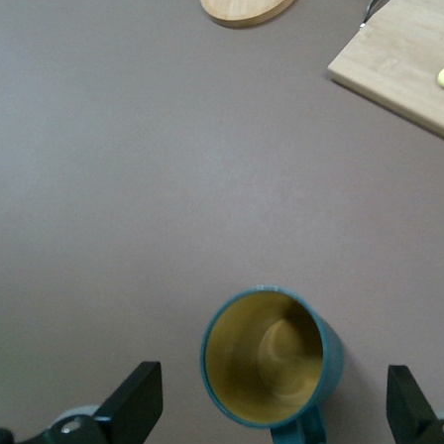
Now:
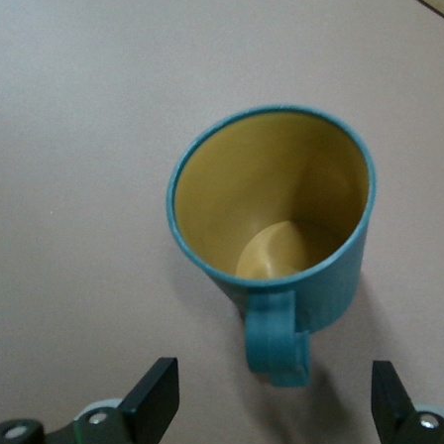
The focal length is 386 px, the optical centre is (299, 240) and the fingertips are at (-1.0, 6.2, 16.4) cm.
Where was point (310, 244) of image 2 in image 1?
[302, 330]
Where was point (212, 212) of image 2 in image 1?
[230, 357]
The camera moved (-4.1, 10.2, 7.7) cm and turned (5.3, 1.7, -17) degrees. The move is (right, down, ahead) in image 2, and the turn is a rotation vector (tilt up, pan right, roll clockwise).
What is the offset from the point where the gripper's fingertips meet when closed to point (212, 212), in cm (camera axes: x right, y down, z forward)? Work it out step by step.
Same point in image 1: (230, 357)
Lens distortion: small
With the camera's turn undone = (230, 357) rotated by (-5.3, -1.7, 17) degrees = (178, 369)
Parallax in y = 369 − 212 = 157 px
Pixels from centre = 369 − 240 = 129 px
Depth = (focal length × move down − pixels from centre × move ahead) / parallax = (386 × 10.2 − 129 × 7.7) / 157 = (3937.2 − 993.3) / 157 = 2943.9 / 157 = 18.8 cm
Right of the camera = (x − centre x) × depth / focal length = (212 − 299) × 18.8 / 386 = -4.2 cm
Down from the camera = (y − centre y) × depth / focal length = (212 − 240) × 18.8 / 386 = -1.4 cm
From the fingertips = (right, down, depth) − fingertips = (-4.2, -1.4, 18.8) − (-1.0, 6.2, 16.4) = (-3.2, -7.6, 2.4) cm
Between the fingers? no
